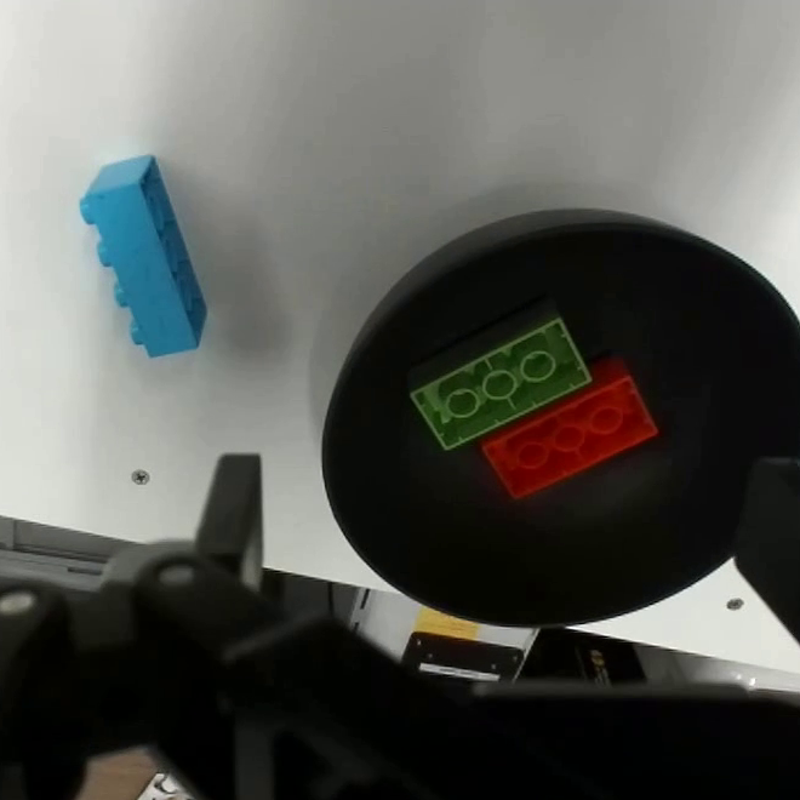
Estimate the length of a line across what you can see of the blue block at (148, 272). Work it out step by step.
True size: about 6.9 cm
Endpoints: (110, 163), (176, 352)
Size in the image = sqrt((176 - 110)^2 + (352 - 163)^2) = 200 px
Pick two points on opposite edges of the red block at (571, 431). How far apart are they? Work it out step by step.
True size: about 6.5 cm
Endpoints: (497, 475), (639, 392)
Size in the image = sqrt((639 - 497)^2 + (475 - 392)^2) = 164 px
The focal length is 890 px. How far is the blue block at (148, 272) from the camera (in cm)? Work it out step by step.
Distance from the camera = focal length * true size / size in the image = 890 * 6.9 / 200 = 30.7 cm
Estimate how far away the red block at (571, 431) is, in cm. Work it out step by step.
Distance from the camera = focal length * true size / size in the image = 890 * 6.5 / 164 = 35.3 cm
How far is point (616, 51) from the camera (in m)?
0.305
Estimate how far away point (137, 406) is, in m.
0.372
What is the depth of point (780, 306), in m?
0.288
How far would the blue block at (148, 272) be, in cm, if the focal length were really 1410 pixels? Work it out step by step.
Distance from the camera = focal length * true size / size in the image = 1410 * 6.9 / 200 = 48.6 cm
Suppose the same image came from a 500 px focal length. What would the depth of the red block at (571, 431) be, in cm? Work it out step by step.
Distance from the camera = focal length * true size / size in the image = 500 * 6.5 / 164 = 19.8 cm
